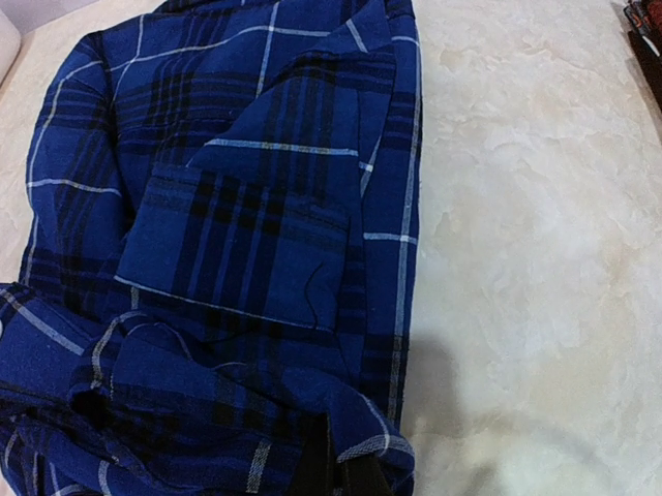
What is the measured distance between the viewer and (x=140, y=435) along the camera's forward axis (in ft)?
0.310

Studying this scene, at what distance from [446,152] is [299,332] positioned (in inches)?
4.73

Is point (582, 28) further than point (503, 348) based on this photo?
Yes

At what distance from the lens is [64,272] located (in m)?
0.162

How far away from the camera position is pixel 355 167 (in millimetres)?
161

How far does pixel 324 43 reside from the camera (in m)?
0.185

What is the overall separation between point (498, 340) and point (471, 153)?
0.099 meters

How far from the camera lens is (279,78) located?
0.579 feet

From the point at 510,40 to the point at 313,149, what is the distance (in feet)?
0.553

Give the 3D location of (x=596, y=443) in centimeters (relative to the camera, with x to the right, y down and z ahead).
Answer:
(14.0, 10.4, 13.0)

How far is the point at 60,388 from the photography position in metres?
0.104

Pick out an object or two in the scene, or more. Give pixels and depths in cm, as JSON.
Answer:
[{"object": "hem", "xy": [361, 435], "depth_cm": 7.5}]

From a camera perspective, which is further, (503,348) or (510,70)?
(510,70)

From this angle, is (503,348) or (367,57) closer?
(503,348)

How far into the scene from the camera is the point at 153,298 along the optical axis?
13.4 cm

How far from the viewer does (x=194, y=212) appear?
0.139 meters

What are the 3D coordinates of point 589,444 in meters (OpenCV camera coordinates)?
(0.134, 0.104, 0.130)

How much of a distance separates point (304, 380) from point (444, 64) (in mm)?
197
